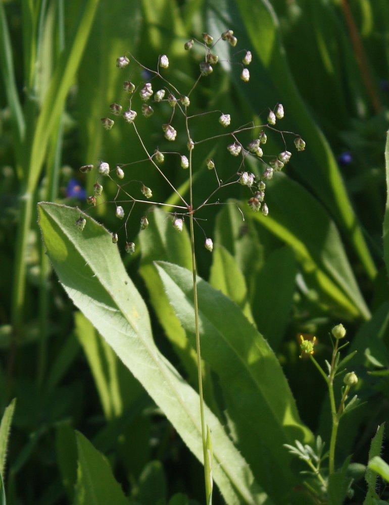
Depth to the green plant stem at [195, 312], please.
(A) 6.9 inches (B) 17.7 inches (C) 11.0 inches
(C)

How wide is the broad green leaf at [243, 377] from the gripper's point of view?
(A) 0.8 inches (B) 0.4 inches
(A)

How far from the broad green leaf at [243, 377] is the green plant stem at [195, 312]?
(A) 6.4 inches (B) 2.2 inches (C) 3.8 inches
(B)

